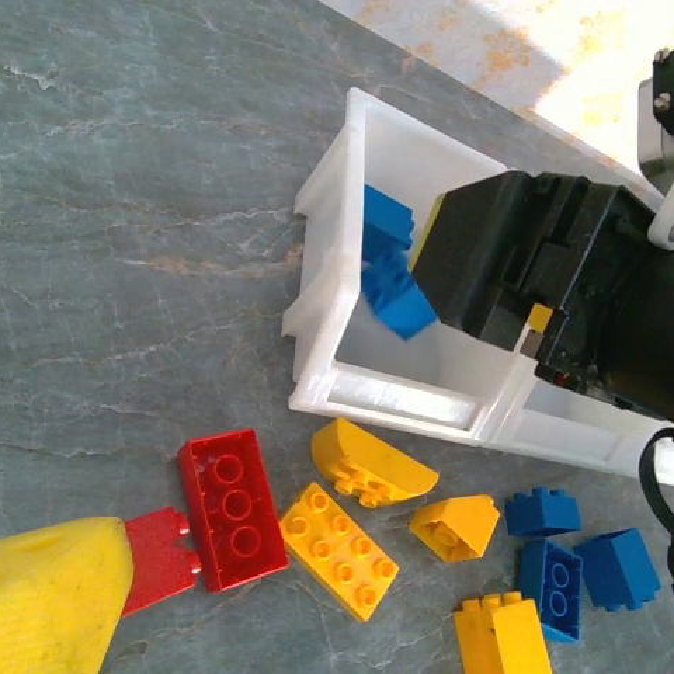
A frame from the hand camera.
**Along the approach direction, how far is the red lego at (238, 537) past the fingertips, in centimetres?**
11 cm.

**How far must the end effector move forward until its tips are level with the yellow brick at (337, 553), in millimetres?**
125 mm.

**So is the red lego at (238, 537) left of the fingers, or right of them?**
Left.

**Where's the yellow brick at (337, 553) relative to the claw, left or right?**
Left.

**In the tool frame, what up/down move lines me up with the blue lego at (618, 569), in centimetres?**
Down: 20 cm.

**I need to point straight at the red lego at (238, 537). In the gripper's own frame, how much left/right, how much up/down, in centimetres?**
Left: 7 cm, down: 11 cm.

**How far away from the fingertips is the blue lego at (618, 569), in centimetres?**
30 cm.

